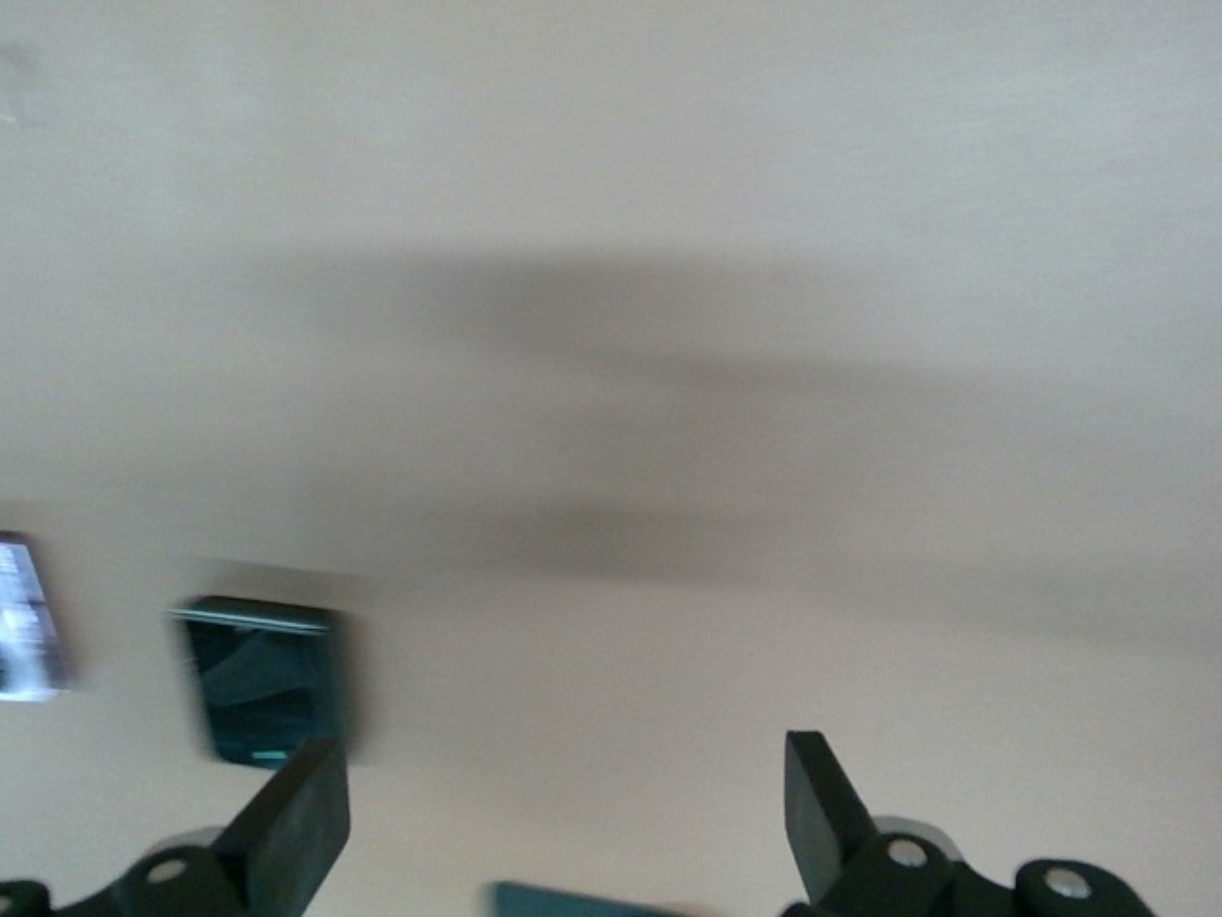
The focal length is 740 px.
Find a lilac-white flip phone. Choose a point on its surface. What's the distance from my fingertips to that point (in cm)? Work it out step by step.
Where the fingertips would meet: pixel (570, 746), depth ≈ 16.4 cm
Lilac-white flip phone: pixel (27, 621), depth ≈ 35.9 cm
Ahead = object depth − fingertip depth = 35.9 − 16.4 = 19.5 cm
Right of the fingertips ≈ -27.8 cm
Down from the fingertips ≈ 1.4 cm
Straight-line distance = √(ahead² + right² + down²) = √(19.5² + (-27.8)² + 1.4²) = 34.0 cm
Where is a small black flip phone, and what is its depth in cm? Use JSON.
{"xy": [268, 681], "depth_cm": 33.9}
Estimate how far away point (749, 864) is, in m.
0.333
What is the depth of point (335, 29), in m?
0.252
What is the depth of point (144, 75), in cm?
27.0
